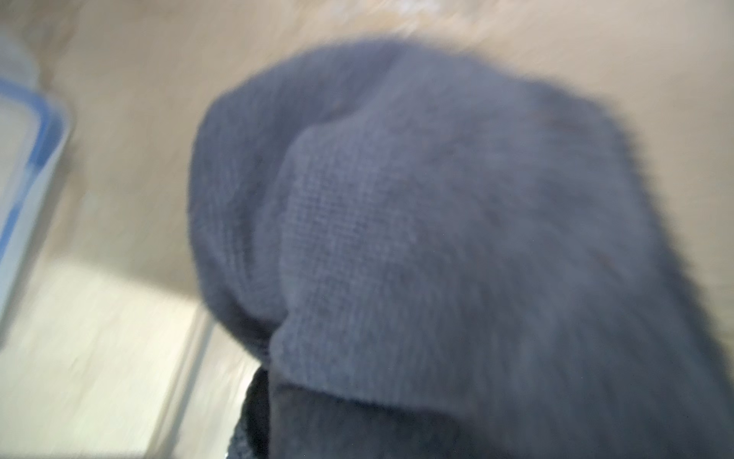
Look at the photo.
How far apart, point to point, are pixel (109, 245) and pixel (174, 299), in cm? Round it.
4 cm.
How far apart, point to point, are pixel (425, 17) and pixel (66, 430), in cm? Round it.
24 cm.
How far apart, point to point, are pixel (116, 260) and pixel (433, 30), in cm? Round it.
18 cm.
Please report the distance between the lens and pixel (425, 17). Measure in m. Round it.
0.12 m.
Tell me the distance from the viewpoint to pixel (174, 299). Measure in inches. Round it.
5 in.
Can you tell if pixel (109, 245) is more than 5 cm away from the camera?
Yes.
